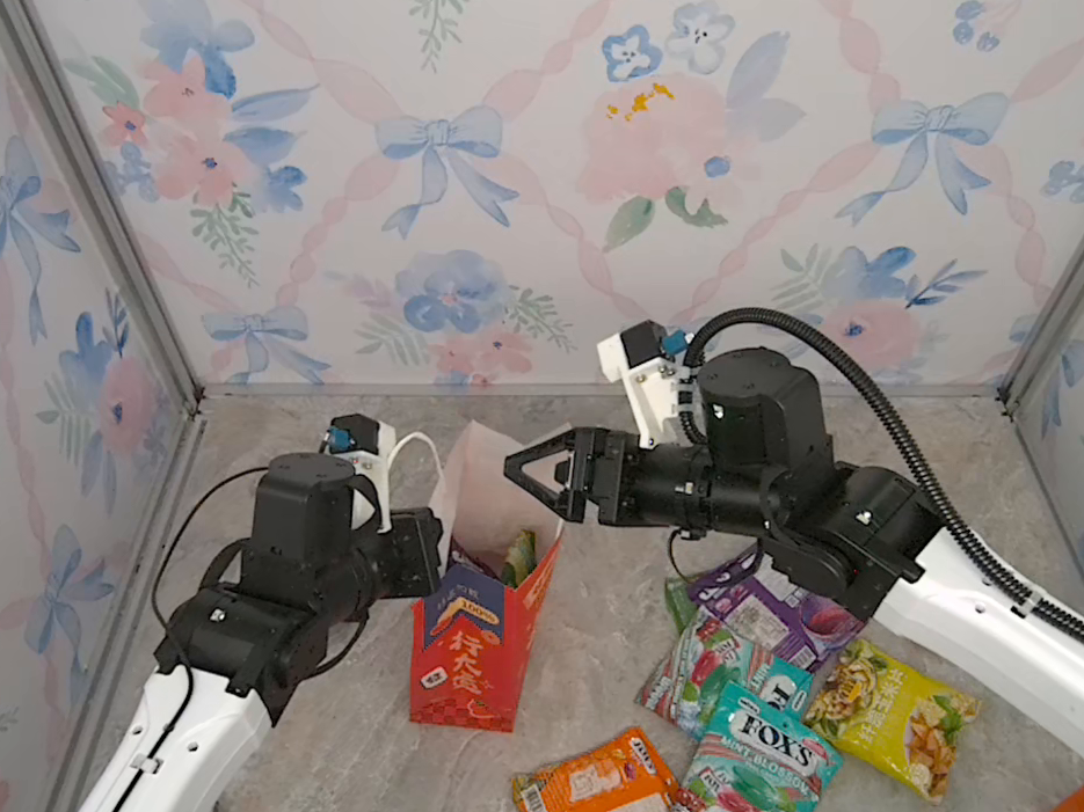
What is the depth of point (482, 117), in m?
0.97
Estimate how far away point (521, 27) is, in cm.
89.3
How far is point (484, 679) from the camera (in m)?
0.86
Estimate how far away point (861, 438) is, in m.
1.18
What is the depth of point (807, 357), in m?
1.23
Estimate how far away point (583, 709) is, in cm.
93.4
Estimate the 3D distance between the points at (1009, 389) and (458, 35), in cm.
89.5
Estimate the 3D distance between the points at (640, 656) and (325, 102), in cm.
70.5
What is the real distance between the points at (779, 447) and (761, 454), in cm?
1.6
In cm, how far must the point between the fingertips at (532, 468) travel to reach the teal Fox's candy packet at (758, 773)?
41.1
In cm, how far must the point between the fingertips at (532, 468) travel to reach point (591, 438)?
10.0
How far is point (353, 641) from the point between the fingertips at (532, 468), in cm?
19.3
